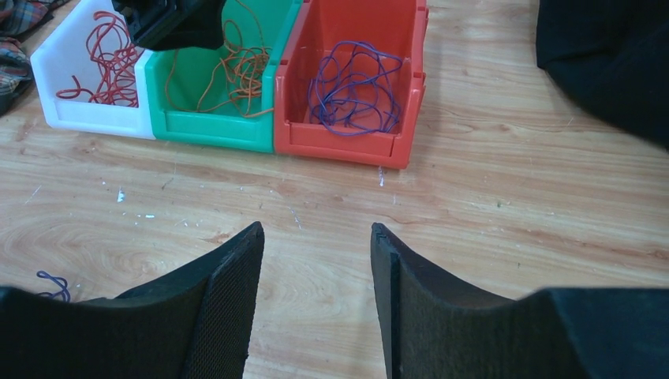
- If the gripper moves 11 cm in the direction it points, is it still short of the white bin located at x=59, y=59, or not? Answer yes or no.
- yes
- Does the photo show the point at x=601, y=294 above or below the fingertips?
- below
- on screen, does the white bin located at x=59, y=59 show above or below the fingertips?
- above
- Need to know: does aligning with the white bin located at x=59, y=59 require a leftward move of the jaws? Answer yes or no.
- yes
